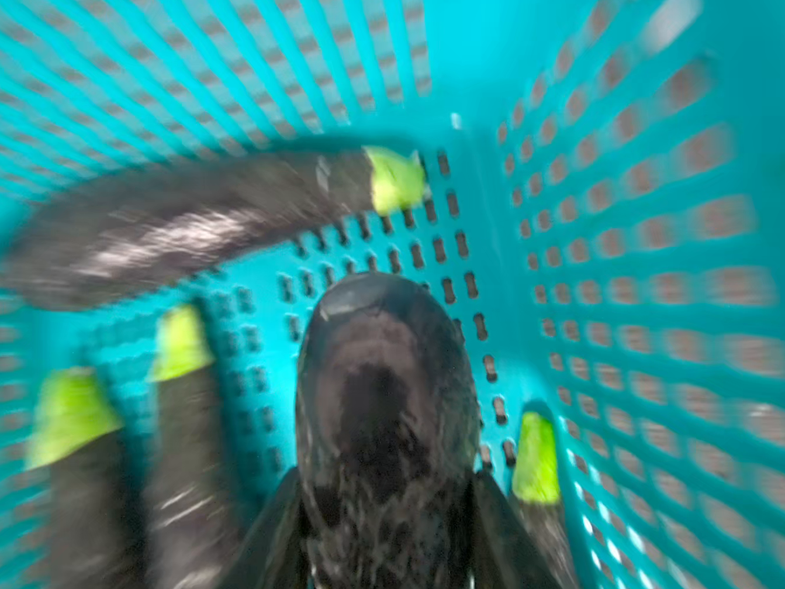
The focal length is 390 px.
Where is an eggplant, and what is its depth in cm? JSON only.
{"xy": [142, 227], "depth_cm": 12.9}
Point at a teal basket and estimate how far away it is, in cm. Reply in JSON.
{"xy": [684, 240], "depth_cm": 7.2}
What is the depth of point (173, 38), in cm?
10.2
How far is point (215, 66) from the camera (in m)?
0.113
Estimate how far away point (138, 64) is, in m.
0.107
